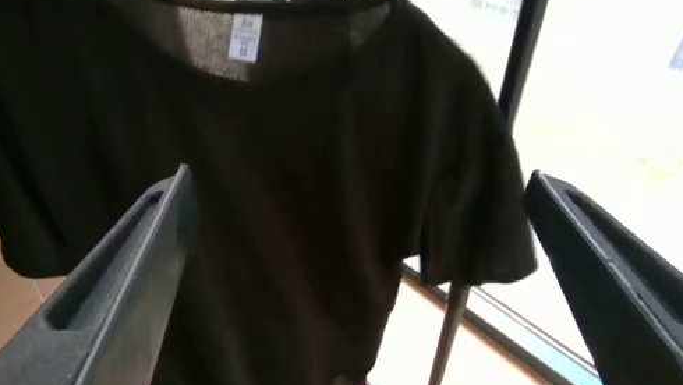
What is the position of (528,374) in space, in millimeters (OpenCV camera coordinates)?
(528, 512, 1249)

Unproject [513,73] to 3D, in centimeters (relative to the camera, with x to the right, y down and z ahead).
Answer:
(13.1, -9.0, 34.6)

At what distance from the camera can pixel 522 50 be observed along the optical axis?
1.093 feet

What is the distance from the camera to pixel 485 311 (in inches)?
53.91

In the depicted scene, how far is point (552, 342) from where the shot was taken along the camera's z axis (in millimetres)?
1285

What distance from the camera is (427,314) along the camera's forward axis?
1390 mm

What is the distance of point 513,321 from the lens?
1.34 meters

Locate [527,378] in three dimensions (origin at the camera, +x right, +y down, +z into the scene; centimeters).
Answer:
(51.9, 51.9, 123.8)

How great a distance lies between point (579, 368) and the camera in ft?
4.00

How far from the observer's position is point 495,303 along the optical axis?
138.4cm

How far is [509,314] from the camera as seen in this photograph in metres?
1.35

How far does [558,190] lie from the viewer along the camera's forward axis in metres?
0.13
